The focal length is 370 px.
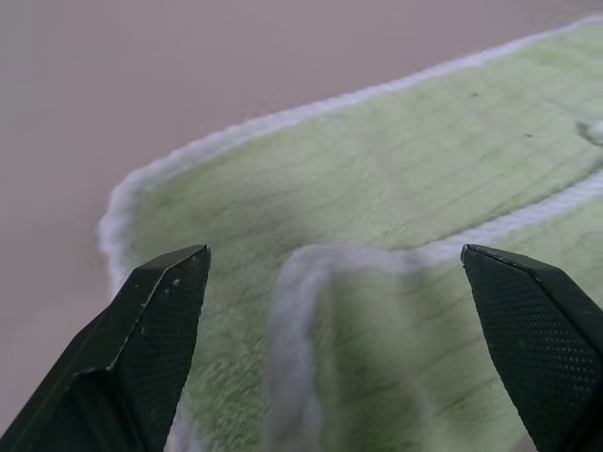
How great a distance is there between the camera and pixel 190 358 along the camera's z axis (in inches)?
3.36

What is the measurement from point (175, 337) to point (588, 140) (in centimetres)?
19.0

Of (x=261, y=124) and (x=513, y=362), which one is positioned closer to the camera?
(x=513, y=362)

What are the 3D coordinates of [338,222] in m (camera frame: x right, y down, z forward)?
(0.013, -0.002, 0.128)

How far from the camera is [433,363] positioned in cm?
10.5

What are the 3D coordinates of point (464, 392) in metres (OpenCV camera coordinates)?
(0.045, 0.046, 0.102)

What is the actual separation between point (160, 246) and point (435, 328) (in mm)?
88

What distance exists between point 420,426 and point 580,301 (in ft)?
0.17

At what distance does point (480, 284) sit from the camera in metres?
0.10

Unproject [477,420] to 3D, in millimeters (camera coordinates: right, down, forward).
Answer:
(48, 53, 100)

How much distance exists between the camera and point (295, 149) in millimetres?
142

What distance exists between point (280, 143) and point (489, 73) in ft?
0.41

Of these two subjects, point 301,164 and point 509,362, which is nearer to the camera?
point 509,362

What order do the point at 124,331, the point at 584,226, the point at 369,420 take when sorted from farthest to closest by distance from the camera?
1. the point at 584,226
2. the point at 369,420
3. the point at 124,331

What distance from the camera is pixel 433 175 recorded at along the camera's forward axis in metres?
0.14

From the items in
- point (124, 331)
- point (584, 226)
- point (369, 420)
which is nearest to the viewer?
point (124, 331)

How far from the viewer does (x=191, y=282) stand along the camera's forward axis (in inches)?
3.42

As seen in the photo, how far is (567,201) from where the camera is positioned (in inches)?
5.57

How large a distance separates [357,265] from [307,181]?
37 mm

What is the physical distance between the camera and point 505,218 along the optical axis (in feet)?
0.45

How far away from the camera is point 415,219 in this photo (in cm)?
13.2

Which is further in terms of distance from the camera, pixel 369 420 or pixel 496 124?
pixel 496 124

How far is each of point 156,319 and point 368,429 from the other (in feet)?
0.21
